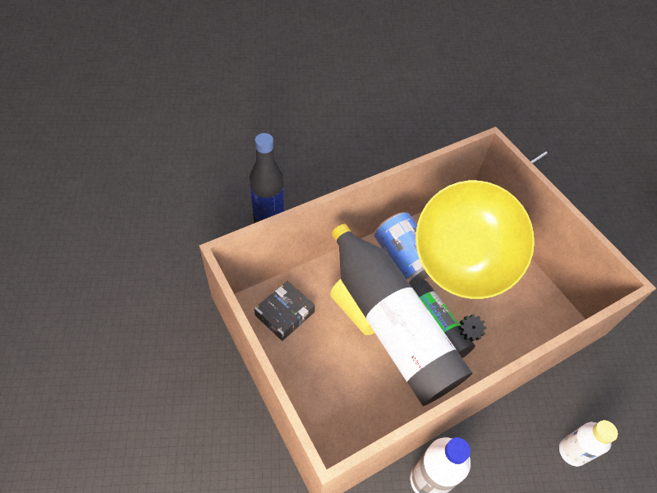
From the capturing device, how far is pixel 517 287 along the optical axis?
1.054 m

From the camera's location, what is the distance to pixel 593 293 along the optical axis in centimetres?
97.9

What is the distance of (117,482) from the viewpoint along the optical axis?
0.826 meters

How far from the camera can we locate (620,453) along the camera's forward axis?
891mm

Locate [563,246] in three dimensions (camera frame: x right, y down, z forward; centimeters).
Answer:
(42.5, 0.1, 100.0)

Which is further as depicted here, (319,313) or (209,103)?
(209,103)

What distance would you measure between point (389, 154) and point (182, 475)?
768 millimetres

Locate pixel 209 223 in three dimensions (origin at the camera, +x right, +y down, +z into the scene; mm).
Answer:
(-236, -45, 1101)

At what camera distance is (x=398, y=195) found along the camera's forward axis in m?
1.041

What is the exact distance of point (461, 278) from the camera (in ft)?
3.013

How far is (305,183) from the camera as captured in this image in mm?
1173

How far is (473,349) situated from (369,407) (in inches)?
8.51

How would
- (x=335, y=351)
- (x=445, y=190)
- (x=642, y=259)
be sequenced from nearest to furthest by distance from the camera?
(x=445, y=190) < (x=335, y=351) < (x=642, y=259)

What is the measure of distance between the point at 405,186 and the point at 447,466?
1.653ft

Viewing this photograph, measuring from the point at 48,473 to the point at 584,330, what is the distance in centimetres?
82.6

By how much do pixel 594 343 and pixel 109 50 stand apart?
1281 millimetres

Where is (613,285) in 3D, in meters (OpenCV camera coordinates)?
(0.478, 0.066, 0.930)

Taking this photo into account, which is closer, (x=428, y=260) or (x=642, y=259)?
(x=428, y=260)

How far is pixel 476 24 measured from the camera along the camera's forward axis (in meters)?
1.529

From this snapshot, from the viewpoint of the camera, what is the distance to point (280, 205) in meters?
1.040

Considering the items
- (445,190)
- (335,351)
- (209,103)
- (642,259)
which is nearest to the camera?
(445,190)

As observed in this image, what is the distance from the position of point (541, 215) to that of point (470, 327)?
269 millimetres

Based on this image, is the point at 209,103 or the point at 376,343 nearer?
the point at 376,343
